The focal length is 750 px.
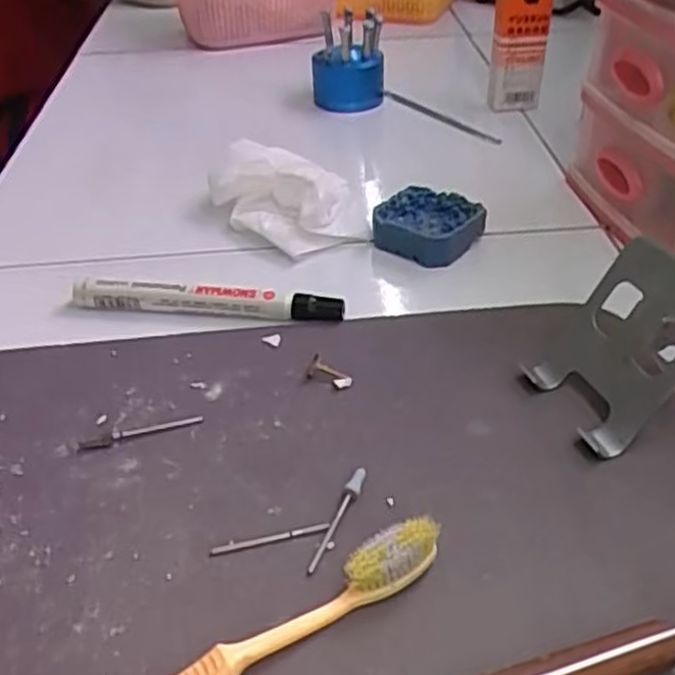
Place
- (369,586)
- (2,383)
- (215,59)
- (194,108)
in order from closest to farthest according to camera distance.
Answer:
1. (369,586)
2. (2,383)
3. (215,59)
4. (194,108)

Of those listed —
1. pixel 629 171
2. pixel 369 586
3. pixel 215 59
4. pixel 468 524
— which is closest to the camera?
pixel 369 586

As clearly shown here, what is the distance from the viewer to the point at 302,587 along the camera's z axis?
261mm

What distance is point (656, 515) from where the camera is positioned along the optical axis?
28.1cm

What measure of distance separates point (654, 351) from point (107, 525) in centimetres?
22.9

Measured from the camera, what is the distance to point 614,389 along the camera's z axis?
31.4cm

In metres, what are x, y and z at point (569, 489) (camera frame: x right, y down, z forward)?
(0.092, 0.060, 0.294)

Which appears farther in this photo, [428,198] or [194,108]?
[194,108]

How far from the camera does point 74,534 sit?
284 mm

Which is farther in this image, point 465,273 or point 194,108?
point 194,108

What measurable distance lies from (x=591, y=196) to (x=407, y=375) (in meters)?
0.210

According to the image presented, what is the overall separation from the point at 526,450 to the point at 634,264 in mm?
91

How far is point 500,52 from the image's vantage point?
55.8cm

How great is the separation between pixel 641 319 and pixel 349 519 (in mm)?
147

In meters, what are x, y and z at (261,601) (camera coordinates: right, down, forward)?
(-0.026, 0.091, 0.259)

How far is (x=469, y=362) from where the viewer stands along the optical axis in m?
0.356

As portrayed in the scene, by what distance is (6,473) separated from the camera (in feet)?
1.023

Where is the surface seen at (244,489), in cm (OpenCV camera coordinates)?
(-3.7, 6.1, 30.0)

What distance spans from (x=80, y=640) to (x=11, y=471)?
0.092 m

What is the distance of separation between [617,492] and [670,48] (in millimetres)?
238

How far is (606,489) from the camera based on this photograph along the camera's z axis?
0.294 m

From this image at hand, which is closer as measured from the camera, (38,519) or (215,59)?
(38,519)

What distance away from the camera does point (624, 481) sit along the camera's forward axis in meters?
0.296
